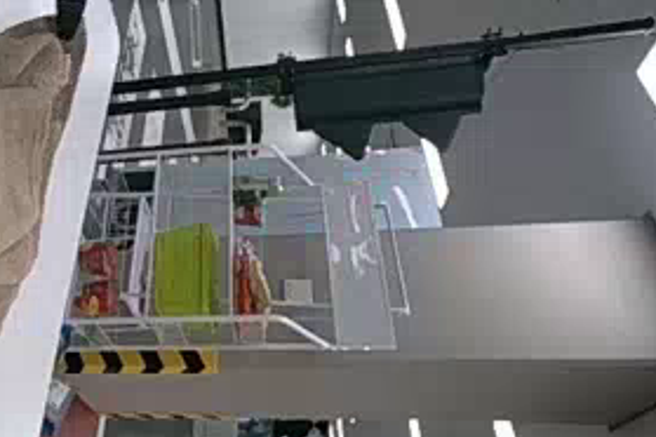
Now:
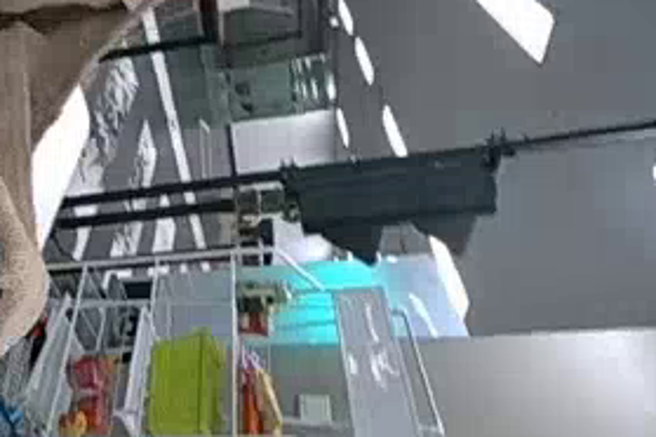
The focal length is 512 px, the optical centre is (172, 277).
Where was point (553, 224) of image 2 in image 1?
[539, 118]
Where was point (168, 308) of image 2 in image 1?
[169, 201]
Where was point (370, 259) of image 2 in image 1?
[358, 154]
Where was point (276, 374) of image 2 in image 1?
[267, 261]
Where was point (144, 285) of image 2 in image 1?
[140, 176]
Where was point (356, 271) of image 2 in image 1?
[343, 165]
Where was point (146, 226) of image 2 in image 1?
[137, 118]
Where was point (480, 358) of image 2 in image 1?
[451, 247]
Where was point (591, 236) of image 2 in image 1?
[572, 131]
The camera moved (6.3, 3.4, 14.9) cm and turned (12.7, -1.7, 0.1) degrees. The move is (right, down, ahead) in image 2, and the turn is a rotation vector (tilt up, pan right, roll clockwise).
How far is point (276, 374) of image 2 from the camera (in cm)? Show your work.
Same point in image 1: (267, 261)
Lens distortion: small
Corrected for the turn = (267, 261) rotated by (-12.7, 1.7, -0.1) degrees = (285, 376)
Disparity in x = 285 − 276 = 9 px, too small to triangulate
Depth ≈ 228.0 cm
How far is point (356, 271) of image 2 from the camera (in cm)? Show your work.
Same point in image 1: (343, 165)
Lens distortion: small
Corrected for the turn = (343, 165) rotated by (-12.7, 1.7, -0.1) degrees = (356, 279)
Disparity in y = 279 − 271 = 8 px, too small to triangulate
Depth ≈ 259.0 cm
